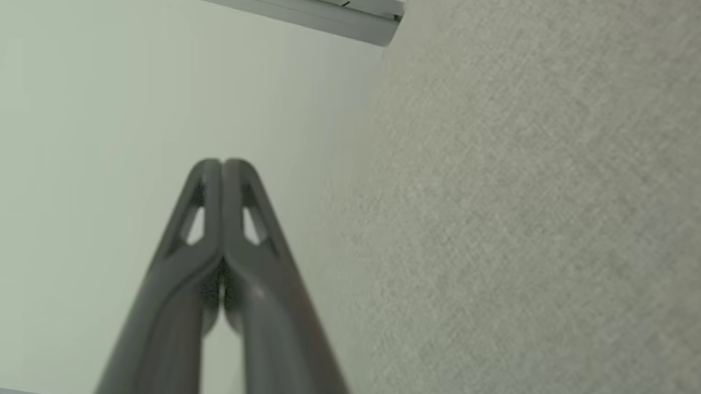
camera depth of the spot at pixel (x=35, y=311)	961 millimetres
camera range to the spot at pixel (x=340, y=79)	758 millimetres
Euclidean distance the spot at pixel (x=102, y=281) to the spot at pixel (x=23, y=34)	491 millimetres
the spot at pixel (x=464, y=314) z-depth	260 millimetres
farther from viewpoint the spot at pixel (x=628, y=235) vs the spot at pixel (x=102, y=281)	the spot at pixel (x=102, y=281)
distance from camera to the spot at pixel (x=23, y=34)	621 millimetres
